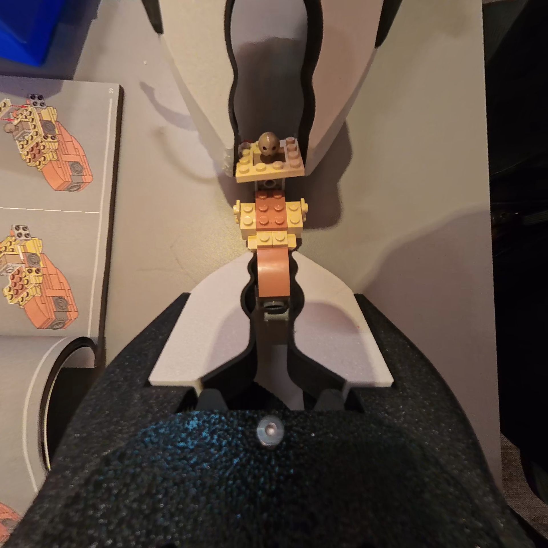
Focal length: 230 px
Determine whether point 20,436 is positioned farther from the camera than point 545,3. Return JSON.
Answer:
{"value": false}
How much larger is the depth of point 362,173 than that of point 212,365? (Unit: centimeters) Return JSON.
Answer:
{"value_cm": 10.6}
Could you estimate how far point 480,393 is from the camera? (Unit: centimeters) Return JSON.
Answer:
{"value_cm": 16.5}
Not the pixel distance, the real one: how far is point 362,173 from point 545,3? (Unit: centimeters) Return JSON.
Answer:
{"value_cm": 17.6}
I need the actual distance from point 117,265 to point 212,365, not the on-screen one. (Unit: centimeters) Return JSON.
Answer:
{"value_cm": 13.2}
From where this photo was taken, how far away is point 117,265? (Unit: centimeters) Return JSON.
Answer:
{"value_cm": 15.8}
